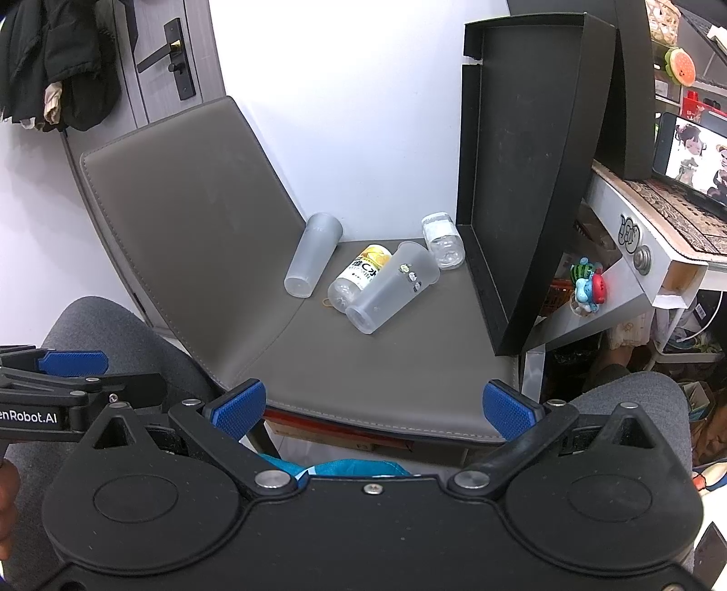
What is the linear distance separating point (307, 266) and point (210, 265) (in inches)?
7.30

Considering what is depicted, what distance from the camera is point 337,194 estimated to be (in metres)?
0.694

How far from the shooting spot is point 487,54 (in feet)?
1.378

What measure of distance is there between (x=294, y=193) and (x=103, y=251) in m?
0.891

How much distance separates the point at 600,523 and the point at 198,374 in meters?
0.510

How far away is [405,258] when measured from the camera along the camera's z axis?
1.732ft

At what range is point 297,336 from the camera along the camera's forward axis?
53.7cm

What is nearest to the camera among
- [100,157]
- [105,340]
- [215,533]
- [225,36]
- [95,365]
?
[215,533]

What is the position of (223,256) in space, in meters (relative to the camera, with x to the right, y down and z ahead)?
(-0.248, -0.076, 0.521)

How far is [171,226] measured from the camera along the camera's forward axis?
1.421 ft

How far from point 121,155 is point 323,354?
43.0 centimetres

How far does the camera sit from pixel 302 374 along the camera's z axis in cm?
47.2

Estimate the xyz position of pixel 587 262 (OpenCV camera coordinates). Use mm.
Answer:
(228, -42, 309)

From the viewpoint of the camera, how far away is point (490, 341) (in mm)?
458

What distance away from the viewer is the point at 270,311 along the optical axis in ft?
1.892

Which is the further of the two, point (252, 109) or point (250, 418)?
point (252, 109)

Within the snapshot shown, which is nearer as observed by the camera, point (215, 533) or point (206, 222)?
point (215, 533)

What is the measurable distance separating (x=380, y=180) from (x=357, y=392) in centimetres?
42.9

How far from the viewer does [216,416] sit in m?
0.093

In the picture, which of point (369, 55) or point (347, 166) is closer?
point (369, 55)

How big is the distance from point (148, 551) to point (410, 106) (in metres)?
0.657

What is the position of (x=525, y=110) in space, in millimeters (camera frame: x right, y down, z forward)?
(192, -243, 349)

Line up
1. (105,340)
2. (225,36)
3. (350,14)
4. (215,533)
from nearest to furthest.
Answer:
(215,533) → (105,340) → (350,14) → (225,36)
